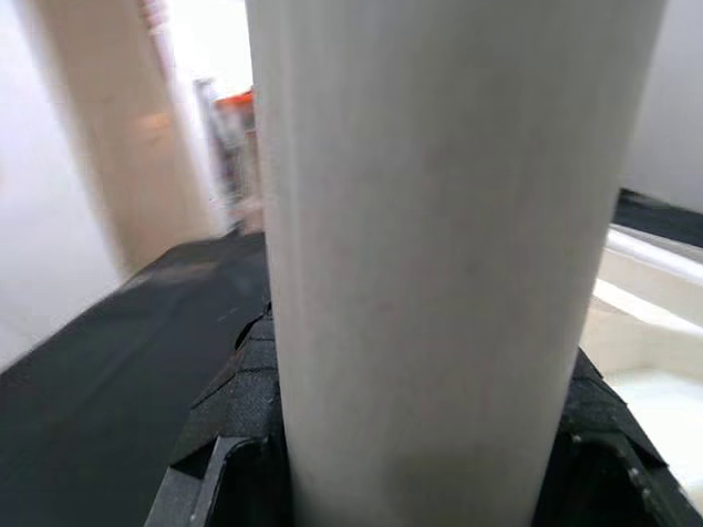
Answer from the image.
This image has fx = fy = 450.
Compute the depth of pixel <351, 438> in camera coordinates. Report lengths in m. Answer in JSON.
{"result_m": 0.053}
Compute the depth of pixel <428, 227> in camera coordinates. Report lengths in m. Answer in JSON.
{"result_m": 0.049}
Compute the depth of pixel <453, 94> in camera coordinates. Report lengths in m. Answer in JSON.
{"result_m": 0.043}
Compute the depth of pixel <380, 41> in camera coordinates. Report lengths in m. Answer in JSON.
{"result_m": 0.043}
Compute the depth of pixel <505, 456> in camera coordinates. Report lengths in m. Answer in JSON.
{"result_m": 0.055}
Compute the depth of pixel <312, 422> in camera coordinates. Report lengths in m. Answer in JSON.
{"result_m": 0.055}
